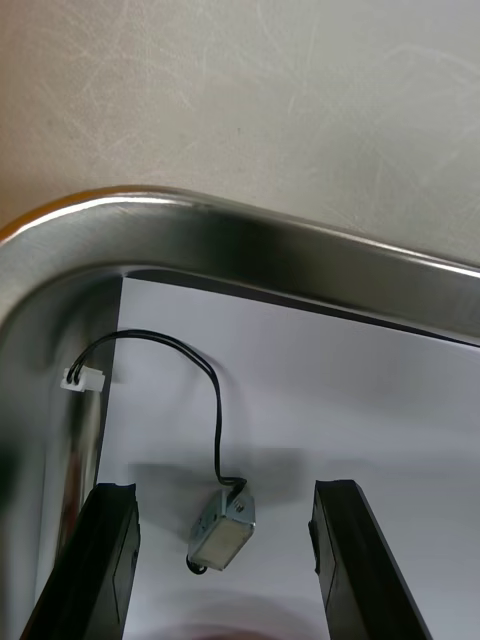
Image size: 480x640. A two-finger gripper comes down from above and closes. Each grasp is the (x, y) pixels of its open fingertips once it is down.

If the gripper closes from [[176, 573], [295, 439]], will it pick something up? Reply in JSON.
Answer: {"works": false, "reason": "slips"}

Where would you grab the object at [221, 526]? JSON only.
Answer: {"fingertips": [[163, 508], [263, 553]]}

